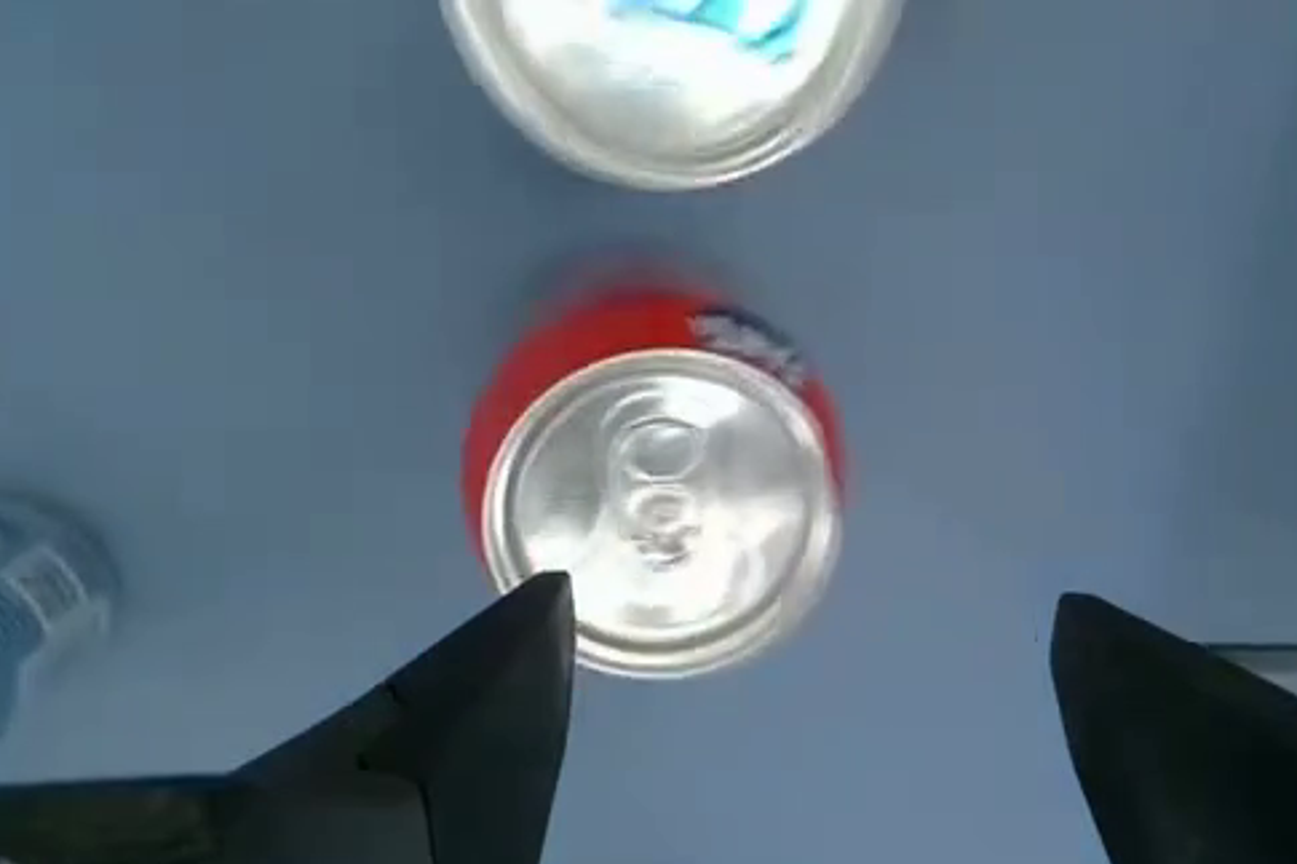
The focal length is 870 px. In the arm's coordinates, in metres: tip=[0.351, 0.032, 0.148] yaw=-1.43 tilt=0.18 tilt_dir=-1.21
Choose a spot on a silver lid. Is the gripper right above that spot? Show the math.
Silver lid: pixel (661, 509)
Where the gripper would land: (769, 523)
Error right in the image ~ -0.018 m
Error up in the image ~ 0.004 m
Image right, in the arm's axes = (cos(yaw), sin(yaw)) = (cos(-1.43), sin(-1.43)) = (0.140, -0.990)
Image up, in the arm's axes = (-sin(yaw), cos(yaw)) = (0.990, 0.140)
Move = error right * image right + error up * image up = -0.018 * (0.140, -0.990) + 0.004 * (0.990, 0.140) = (0.001, 0.018) m
Target = tip + move = (0.351, 0.032) + (0.001, 0.018) = (0.352, 0.050) m
Length of the move = sqrt(0.001**2 + 0.018**2) = 0.018 m
Lined up (within 0.02 m)? 0.018 < 0.02, so yes
